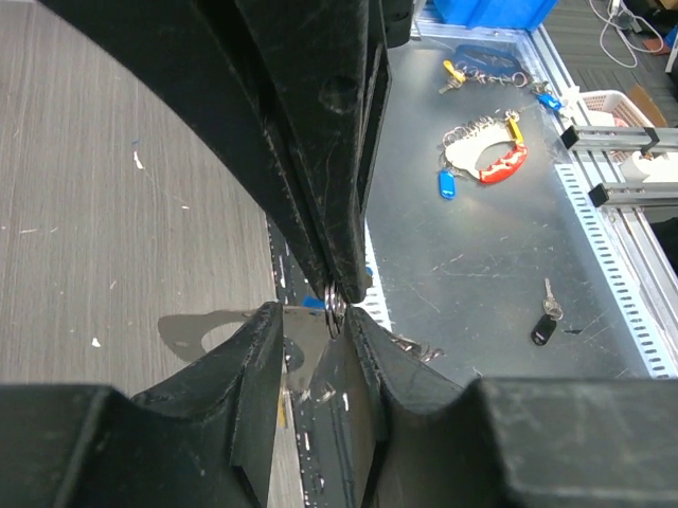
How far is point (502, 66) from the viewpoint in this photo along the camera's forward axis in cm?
82.3

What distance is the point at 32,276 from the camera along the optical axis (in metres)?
0.47

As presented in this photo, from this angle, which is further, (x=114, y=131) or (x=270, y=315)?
(x=114, y=131)

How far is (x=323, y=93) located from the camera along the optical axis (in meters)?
0.09

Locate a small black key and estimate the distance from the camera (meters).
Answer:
(543, 322), 0.588 meters

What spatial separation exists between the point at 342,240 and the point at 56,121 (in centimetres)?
58.3

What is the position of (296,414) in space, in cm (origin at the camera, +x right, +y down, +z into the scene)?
(-4.4, 16.6, 46.9)

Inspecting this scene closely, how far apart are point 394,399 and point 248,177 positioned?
0.216ft

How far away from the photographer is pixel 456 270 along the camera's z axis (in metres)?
0.60

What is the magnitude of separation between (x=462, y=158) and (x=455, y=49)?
254mm

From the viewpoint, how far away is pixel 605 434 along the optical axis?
0.109 feet

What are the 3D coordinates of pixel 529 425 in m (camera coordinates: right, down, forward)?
(0.014, 0.012, 0.033)

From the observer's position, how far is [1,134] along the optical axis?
532 mm

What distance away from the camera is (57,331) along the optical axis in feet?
1.47

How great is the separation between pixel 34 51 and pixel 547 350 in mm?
780

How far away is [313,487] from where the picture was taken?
442mm

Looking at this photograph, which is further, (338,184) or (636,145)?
(636,145)

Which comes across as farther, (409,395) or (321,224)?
(321,224)
